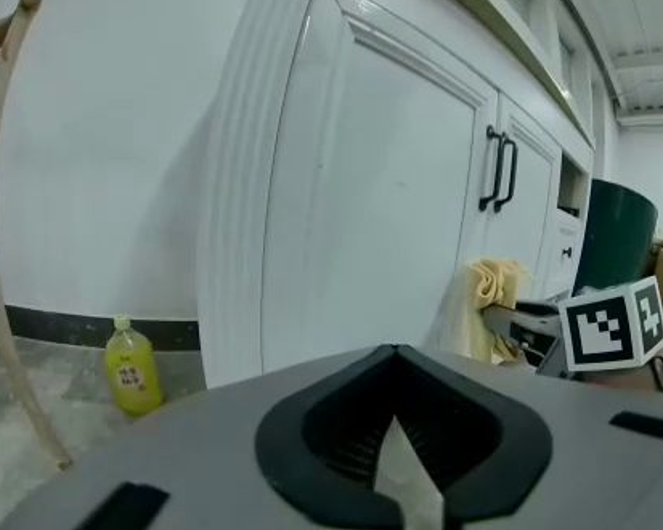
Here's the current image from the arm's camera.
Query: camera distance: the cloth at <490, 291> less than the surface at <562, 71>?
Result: Yes
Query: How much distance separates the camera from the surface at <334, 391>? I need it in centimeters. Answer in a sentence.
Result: The surface at <334, 391> has a depth from the camera of 7.9 centimeters.
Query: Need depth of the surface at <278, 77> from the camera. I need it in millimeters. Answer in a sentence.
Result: Seen from the camera, the surface at <278, 77> lies at a depth of 159 millimeters.
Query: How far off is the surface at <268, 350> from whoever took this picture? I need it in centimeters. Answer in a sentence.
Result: Seen from the camera, the surface at <268, 350> lies at a depth of 22.4 centimeters.
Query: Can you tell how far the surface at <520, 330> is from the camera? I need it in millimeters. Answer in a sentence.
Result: Looking through the camera, the surface at <520, 330> is about 210 millimeters away.
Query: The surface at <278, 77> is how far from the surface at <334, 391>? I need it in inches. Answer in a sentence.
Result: The actual distance between the surface at <334, 391> and the surface at <278, 77> is close to 8.2 inches.
